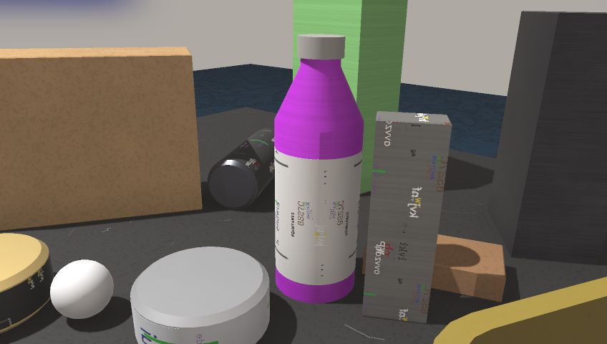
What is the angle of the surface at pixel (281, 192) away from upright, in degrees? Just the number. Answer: 0
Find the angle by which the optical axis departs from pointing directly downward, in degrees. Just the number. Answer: 70
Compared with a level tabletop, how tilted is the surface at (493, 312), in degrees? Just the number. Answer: 0
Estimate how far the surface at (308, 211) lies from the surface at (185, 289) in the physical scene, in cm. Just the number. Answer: 8.9
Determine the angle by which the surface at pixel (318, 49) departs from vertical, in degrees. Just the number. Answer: 0
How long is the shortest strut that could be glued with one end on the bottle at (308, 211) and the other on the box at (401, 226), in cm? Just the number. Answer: 1.1
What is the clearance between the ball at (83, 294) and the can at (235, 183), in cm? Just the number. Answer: 15.7
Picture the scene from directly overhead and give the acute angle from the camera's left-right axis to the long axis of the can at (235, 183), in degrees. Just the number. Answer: 77
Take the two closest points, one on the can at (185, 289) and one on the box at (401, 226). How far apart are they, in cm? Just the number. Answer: 6.2
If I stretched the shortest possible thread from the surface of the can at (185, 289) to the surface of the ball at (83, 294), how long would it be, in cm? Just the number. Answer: 2.0
